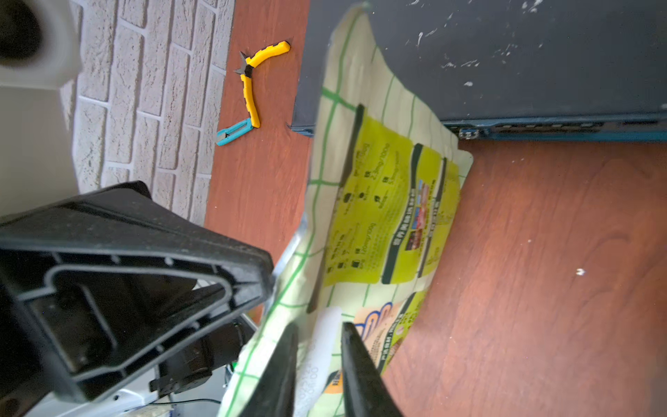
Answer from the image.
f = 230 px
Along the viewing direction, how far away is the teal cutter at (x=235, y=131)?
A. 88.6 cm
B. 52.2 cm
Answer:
B
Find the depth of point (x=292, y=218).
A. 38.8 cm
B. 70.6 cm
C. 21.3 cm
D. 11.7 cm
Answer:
A
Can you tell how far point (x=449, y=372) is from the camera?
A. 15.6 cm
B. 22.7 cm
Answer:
B
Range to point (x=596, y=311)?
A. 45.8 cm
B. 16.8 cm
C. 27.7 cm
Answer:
B
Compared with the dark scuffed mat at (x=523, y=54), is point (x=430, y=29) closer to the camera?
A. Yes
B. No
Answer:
B
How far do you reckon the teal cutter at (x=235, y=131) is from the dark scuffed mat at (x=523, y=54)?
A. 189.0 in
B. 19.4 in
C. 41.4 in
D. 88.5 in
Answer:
B
